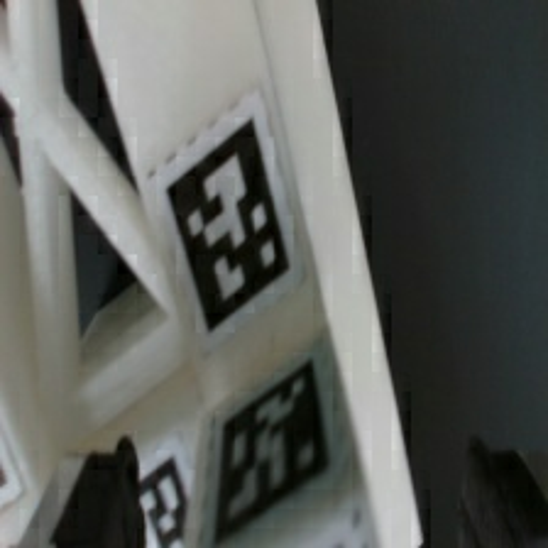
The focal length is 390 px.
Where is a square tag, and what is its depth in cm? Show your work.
Pixel: (226, 201)
Opposite edges: (169, 235), (287, 204)
Size in pixels = √((287 - 169)² + (235 - 204)²) = 122 px
Actual size ≈ 2.7 cm
Distance = focal length · actual size / size in pixels = 390 · 2.7 / 122 = 8.6 cm
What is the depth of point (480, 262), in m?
0.195
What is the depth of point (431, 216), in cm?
18.9
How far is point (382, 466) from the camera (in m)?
0.187
